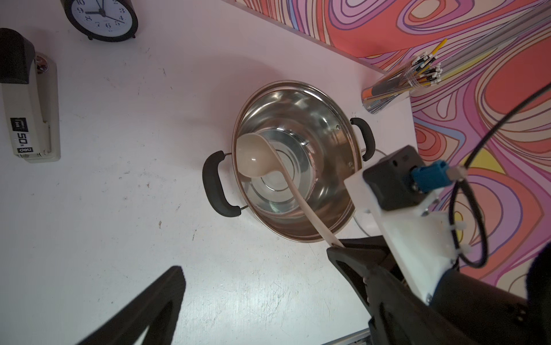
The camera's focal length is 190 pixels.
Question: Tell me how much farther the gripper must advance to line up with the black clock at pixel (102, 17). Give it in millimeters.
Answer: approx. 300 millimeters

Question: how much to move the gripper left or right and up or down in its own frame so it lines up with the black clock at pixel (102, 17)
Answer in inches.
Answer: 10.6 inches left and 5.9 inches up

